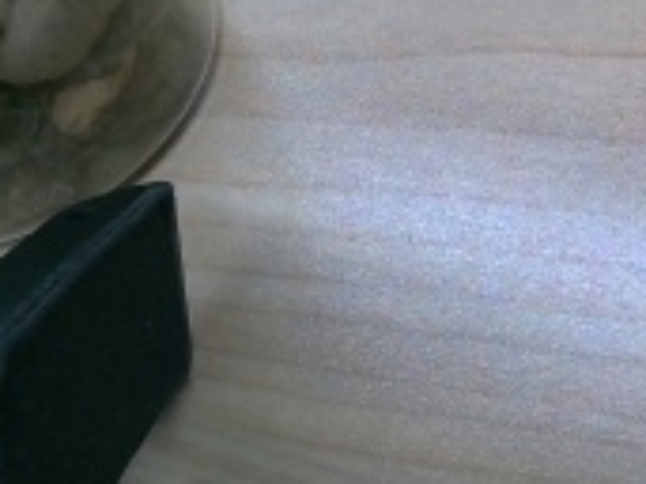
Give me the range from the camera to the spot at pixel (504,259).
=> 4.1 in
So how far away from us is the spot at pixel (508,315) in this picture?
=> 4.0 in
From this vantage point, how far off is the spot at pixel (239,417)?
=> 4.0 in
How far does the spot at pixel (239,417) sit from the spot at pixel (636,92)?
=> 2.7 in
